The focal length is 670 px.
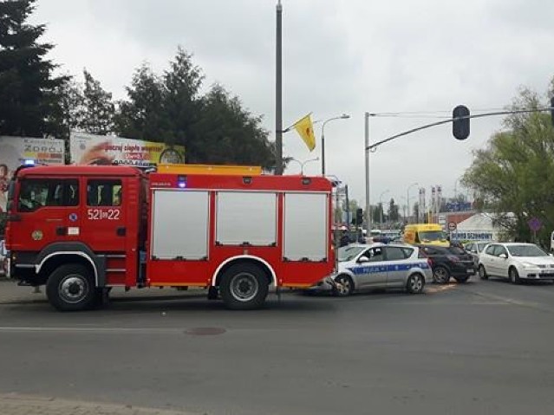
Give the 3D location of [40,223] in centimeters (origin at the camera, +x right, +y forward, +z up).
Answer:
(-502, 1427, -35)

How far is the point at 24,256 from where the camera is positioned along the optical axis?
14.2 metres

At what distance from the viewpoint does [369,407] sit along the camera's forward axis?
259 inches

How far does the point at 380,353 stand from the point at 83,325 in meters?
5.79

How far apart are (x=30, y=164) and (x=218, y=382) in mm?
9018

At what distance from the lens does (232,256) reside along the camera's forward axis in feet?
47.6

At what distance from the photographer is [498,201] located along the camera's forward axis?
5897cm

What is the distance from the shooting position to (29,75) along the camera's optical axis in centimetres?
2492

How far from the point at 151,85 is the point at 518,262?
17.2m

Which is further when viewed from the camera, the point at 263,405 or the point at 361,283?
the point at 361,283

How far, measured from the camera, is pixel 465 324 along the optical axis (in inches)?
505

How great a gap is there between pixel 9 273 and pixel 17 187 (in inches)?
71.8

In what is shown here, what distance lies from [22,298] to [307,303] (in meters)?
7.21

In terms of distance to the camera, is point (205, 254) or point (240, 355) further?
point (205, 254)

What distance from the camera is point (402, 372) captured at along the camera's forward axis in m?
8.24

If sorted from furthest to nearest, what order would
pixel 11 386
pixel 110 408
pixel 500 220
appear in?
pixel 500 220, pixel 11 386, pixel 110 408

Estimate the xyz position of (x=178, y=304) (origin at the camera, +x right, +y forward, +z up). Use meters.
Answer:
(-2.39, 16.27, -2.35)

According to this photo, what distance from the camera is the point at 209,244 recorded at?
14.5m

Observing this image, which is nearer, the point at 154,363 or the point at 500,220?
the point at 154,363

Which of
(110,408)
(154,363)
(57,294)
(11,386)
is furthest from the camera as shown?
(57,294)

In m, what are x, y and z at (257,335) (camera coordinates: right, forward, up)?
(-0.33, 11.16, -2.13)

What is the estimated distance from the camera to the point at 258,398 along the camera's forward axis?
22.7 ft

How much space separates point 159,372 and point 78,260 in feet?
22.7
